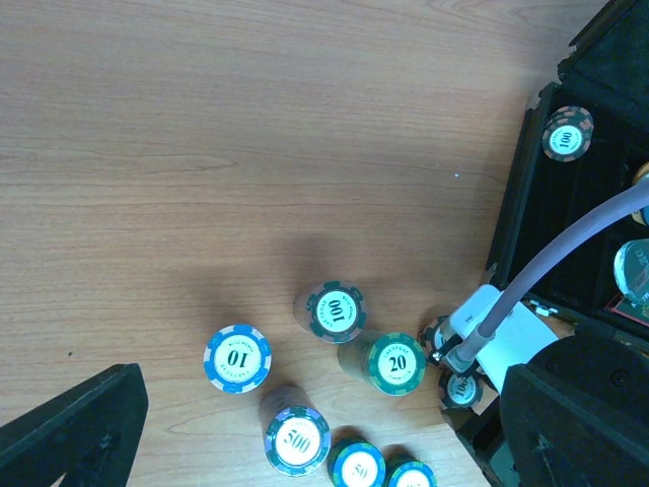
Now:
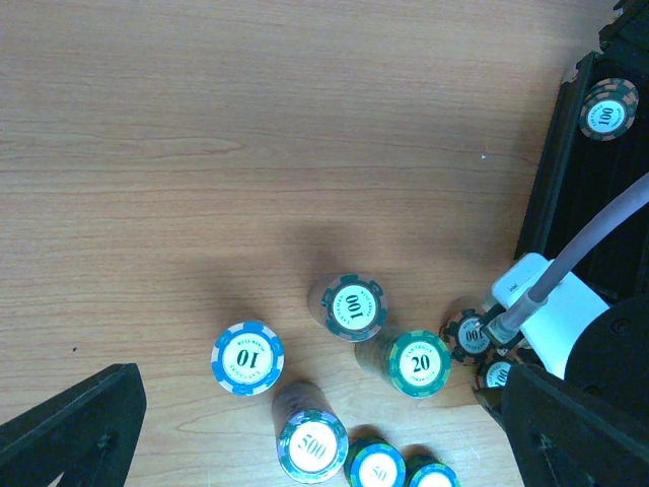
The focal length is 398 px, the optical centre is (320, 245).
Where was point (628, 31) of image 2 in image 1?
[581, 66]
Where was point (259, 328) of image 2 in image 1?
[248, 330]
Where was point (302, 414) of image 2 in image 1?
[288, 410]
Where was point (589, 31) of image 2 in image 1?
[549, 64]
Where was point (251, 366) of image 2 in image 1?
[241, 366]
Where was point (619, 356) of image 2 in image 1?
moved
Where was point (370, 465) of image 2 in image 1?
[352, 463]
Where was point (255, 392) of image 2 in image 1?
[244, 390]
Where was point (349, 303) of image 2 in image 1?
[331, 308]
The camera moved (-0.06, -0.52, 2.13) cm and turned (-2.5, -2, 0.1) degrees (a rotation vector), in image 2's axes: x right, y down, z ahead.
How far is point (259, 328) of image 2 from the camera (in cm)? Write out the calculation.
Match in image 1: (248, 330)
Lens distortion: small
Without the rotation = (248, 330) rotated by (2.5, 2, -0.1) degrees = (263, 312)
Shift in y = 312 − 328 = -16 px
Pixels from centre = 312 − 245 = 67 px
Depth = (focal length × move down − pixels from centre × move ahead) / shift = (398 × (-0.52) − 67 × 2.13) / (-16) = (-206.96 − 142.71) / (-16) = -349.67 / (-16) = 21.9 cm
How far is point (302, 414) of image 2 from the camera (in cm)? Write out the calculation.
Match in image 1: (288, 410)
Lens distortion: small
Without the rotation = (288, 410) rotated by (2.5, 2, -0.1) degrees = (303, 390)
Shift in y = 390 − 414 = -24 px
Pixels from centre = 390 − 245 = 145 px
Depth = (focal length × move down − pixels from centre × move ahead) / shift = (398 × (-0.52) − 145 × 2.13) / (-24) = (-206.96 − 308.85) / (-24) = -515.81 / (-24) = 21.5 cm
